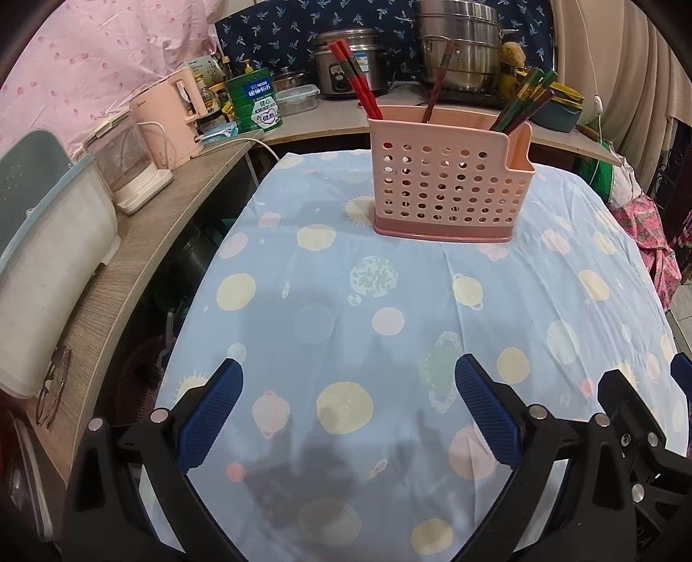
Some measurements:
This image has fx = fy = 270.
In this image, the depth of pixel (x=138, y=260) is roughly 30.5 cm.
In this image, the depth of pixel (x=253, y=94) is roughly 53.2 cm.
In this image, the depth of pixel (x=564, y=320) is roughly 21.4 cm.
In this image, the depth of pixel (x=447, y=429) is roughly 18.0 cm.
